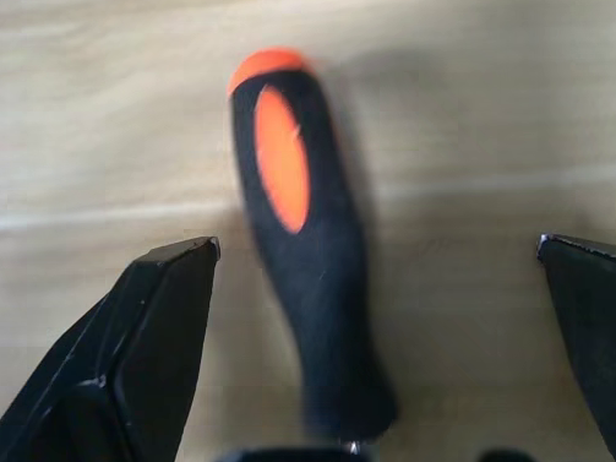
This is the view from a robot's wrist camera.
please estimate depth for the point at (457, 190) Its depth is about 111 millimetres.
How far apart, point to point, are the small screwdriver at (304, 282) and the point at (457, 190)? Somewhere around 43 millimetres.
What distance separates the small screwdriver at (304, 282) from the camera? I'd say 96 millimetres.
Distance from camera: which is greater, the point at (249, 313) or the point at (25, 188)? It's the point at (25, 188).
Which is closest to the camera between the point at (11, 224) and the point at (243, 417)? The point at (243, 417) is in front.
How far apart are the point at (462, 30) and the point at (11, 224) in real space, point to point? I get 130 millimetres.
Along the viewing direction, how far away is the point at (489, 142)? 112 millimetres.
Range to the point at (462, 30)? That's 123 millimetres.
